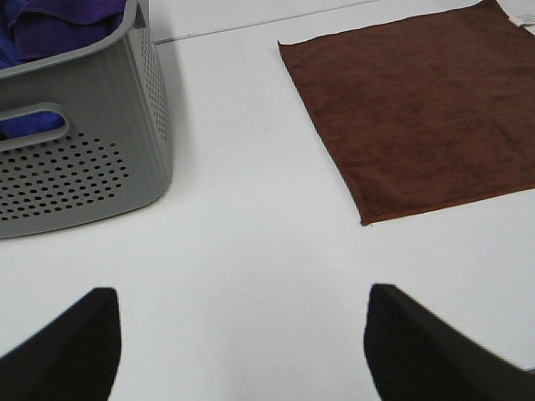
**What distance separates the basket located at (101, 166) from the camera?**
about 16.2 inches

**Does the ray from the fingers go within 2 inches of the basket?**
no

